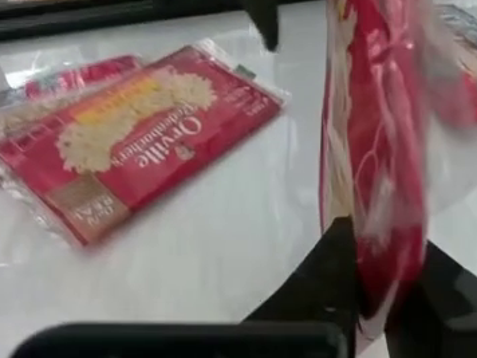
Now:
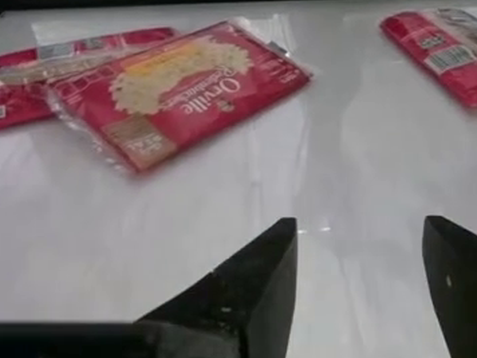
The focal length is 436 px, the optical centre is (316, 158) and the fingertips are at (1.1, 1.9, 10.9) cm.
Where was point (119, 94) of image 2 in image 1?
[68, 150]
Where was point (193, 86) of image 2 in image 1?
[150, 131]
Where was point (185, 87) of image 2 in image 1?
[141, 134]
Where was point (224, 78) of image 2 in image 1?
[184, 117]
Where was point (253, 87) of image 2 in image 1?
[217, 125]
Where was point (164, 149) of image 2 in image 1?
[115, 214]
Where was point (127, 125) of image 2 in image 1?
[76, 188]
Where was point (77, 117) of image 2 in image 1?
[20, 183]
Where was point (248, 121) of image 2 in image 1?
[212, 165]
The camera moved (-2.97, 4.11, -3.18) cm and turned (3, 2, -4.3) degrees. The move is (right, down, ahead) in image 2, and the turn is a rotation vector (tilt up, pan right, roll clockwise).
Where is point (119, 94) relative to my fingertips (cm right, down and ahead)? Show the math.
In image 1: (68, 150)
Lens distortion: small
With the camera's turn undone = (68, 150) rotated by (-3, -2, 4.3) degrees = (48, 153)
Shift in x = 48 - 119 = -71 px
Pixels from centre = 48 - 316 = -268 px
Depth = (focal length * move right - pixels from centre * move ahead) / shift = (436 * (-2.97) - (-268) * (-3.18)) / (-71) = (-1294.92 - 852.24) / (-71) = -2147.16 / (-71) = 30.2 cm
Right of the camera = (x - centre x) * depth / focal length = (119 - 316) * 30.2 / 436 = -13.6 cm
Down from the camera = (y - centre y) * depth / focal length = (94 - 158) * 30.2 / 436 = -4.4 cm
From the fingertips = (right, down, depth) - fingertips = (-13.6, -4.4, 30.2) - (1.1, 1.9, 10.9) = (-14.7, -6.3, 19.3) cm
Between the fingers? no
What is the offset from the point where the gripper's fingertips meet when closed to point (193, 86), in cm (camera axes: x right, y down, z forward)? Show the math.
In image 1: (150, 131)
Lens distortion: small
With the camera's turn undone = (150, 131) rotated by (-3, -2, 4.3) degrees = (134, 141)
Shift in x = 134 - 193 = -59 px
Pixels from centre = 134 - 316 = -182 px
Depth = (focal length * move right - pixels from centre * move ahead) / shift = (436 * (-2.97) - (-182) * (-3.18)) / (-59) = (-1294.92 - 578.76) / (-59) = -1873.68 / (-59) = 31.8 cm
Right of the camera = (x - centre x) * depth / focal length = (193 - 316) * 31.8 / 436 = -9.0 cm
Down from the camera = (y - centre y) * depth / focal length = (86 - 158) * 31.8 / 436 = -5.3 cm
From the fingertips = (right, down, depth) - fingertips = (-9.0, -5.3, 31.8) - (1.1, 1.9, 10.9) = (-10.1, -7.2, 20.9) cm
Between the fingers? no
